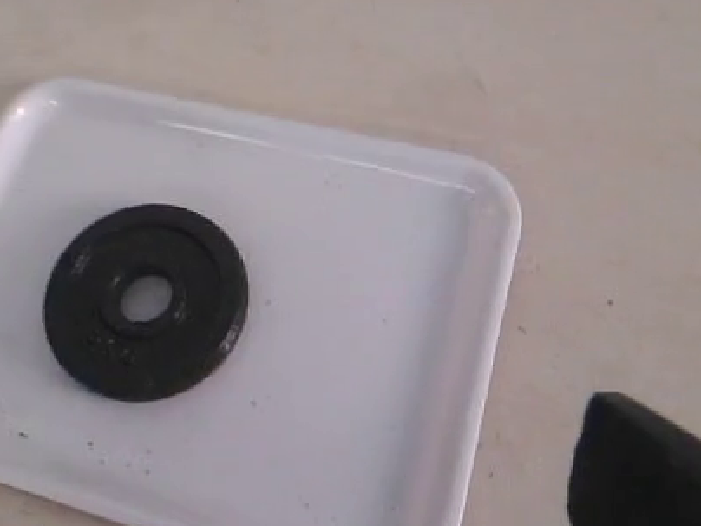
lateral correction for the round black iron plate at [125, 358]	left
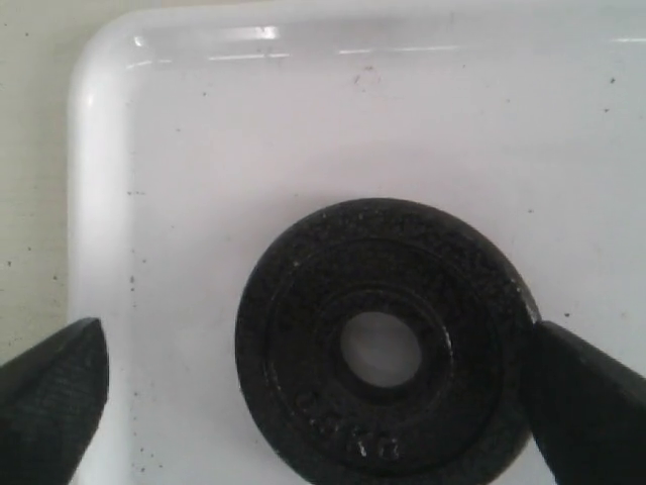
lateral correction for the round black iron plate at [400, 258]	right
